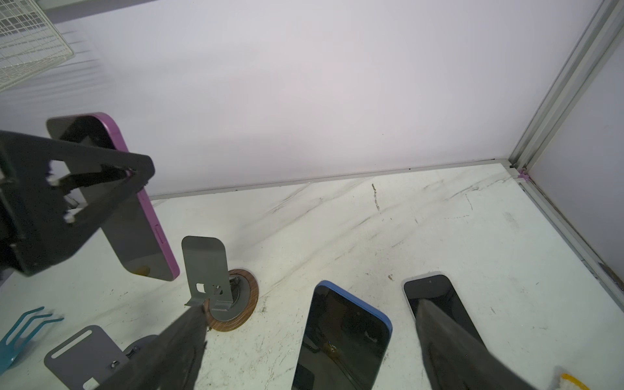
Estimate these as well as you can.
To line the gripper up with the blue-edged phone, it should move 3.4 cm right and 10.0 cm down.
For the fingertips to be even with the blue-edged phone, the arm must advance 5.7 cm.
